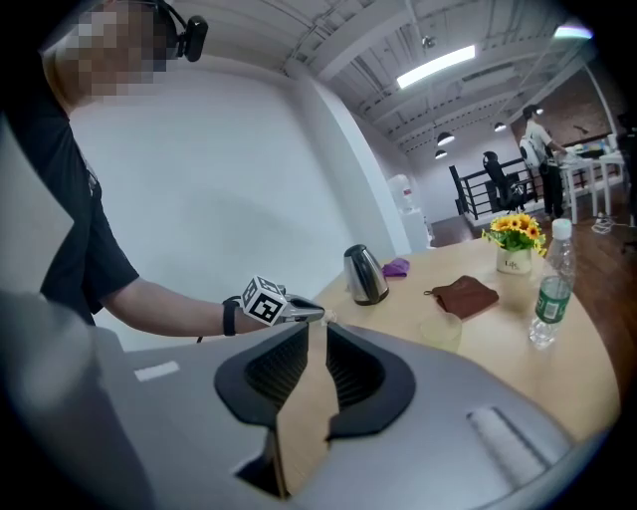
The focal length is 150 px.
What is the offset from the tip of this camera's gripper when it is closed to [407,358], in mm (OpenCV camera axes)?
(49, -1, -49)

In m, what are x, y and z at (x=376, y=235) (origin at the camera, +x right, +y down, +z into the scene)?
(0.466, -0.127, 1.188)

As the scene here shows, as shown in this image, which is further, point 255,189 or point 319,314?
point 255,189

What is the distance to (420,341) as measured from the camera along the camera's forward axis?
294 millimetres

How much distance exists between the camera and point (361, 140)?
4.178 feet

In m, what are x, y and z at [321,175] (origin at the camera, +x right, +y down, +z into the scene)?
(0.016, -0.601, 1.127)

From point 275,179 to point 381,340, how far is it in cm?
94.0

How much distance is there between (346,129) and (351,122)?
0.336m

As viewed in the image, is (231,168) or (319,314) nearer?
(319,314)

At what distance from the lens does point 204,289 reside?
0.505 m

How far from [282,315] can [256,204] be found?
0.619m

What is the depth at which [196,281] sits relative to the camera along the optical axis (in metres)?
0.491

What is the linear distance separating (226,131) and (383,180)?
1.396 meters

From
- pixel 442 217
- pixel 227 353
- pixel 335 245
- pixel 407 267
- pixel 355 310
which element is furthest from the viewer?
pixel 442 217

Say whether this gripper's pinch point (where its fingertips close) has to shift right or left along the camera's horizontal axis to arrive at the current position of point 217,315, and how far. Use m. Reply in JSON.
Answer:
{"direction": "left", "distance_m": 0.208}

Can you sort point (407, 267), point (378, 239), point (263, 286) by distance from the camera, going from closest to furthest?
1. point (263, 286)
2. point (407, 267)
3. point (378, 239)

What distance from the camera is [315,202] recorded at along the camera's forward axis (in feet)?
3.330

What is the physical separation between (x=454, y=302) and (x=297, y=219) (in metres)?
0.826

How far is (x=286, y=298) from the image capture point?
0.357 m

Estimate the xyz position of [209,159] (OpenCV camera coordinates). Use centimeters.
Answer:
(-54.9, -45.3, 58.0)

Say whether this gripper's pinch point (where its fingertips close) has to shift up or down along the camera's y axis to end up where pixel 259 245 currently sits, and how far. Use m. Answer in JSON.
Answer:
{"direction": "up", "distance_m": 0.080}

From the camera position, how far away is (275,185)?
0.823m

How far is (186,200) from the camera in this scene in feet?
1.644

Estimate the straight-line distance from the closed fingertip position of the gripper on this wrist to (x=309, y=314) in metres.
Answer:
0.254

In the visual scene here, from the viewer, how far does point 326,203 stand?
1.098m

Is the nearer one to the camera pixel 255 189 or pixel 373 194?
pixel 255 189

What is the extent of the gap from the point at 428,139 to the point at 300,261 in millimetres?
6052
